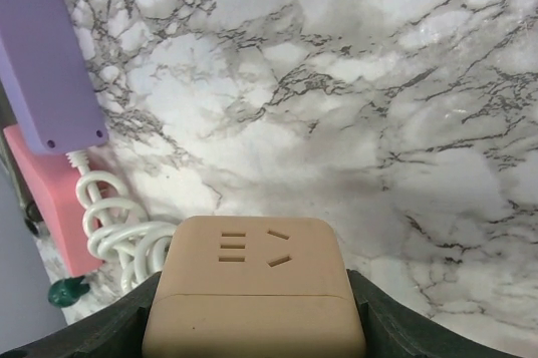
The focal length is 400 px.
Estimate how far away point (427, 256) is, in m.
0.170
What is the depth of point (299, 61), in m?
0.174
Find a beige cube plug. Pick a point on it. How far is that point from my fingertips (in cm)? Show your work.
Where the fingertips would meet: at (259, 281), depth ≈ 14.9 cm
Beige cube plug: at (254, 340), depth ≈ 9.3 cm
Ahead = object depth − fingertip depth = 9.3 − 14.9 = -5.6 cm
Right of the fingertips ≈ 0.1 cm
Down from the fingertips ≈ 0.6 cm
Total distance = √(ahead² + right² + down²) = √((-5.6)² + 0.1² + 0.6²) = 5.6 cm
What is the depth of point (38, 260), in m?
0.586
